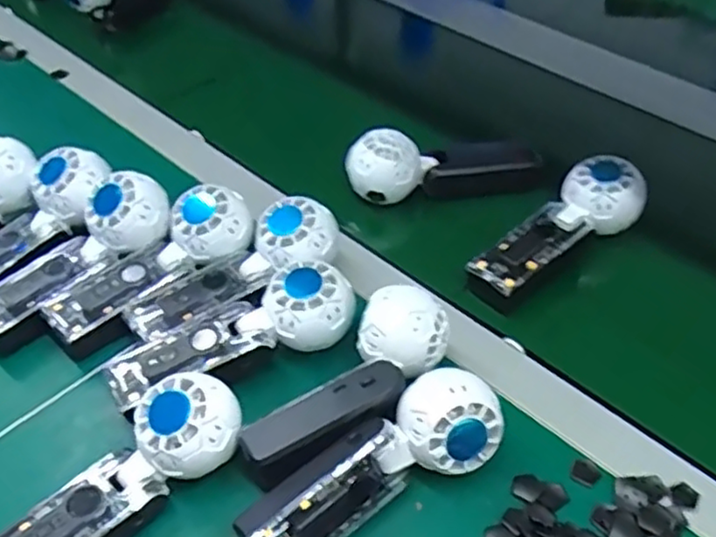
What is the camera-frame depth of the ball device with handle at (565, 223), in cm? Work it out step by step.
Edges: (484, 302), (635, 165)
Real span parallel to the image plane ≈ 16.4 cm
Span in pixels = sqrt((635 - 484)^2 + (302 - 165)^2) = 204 px
Focal length ≈ 690 px
Distance from the camera = focal length * real span / span in pixels = 690 * 16.4 / 204 = 55.5 cm
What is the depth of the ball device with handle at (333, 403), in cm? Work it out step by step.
Edges: (435, 298), (257, 485)
Real span parallel to the image plane ≈ 16.6 cm
Span in pixels = sqrt((435 - 257)^2 + (485 - 298)^2) = 258 px
Distance from the camera = focal length * real span / span in pixels = 690 * 16.6 / 258 = 44.4 cm
